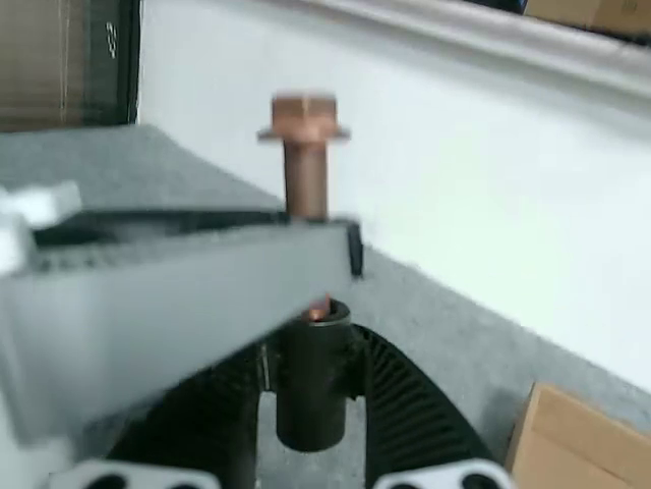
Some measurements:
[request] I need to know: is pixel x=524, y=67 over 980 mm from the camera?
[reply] no
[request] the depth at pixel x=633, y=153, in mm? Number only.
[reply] 388
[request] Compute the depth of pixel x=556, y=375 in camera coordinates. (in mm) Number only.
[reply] 420
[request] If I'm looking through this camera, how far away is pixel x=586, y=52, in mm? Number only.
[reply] 367
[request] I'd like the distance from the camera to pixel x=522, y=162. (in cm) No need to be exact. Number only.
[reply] 44
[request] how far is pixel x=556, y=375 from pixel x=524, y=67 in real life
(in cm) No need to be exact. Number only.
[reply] 28
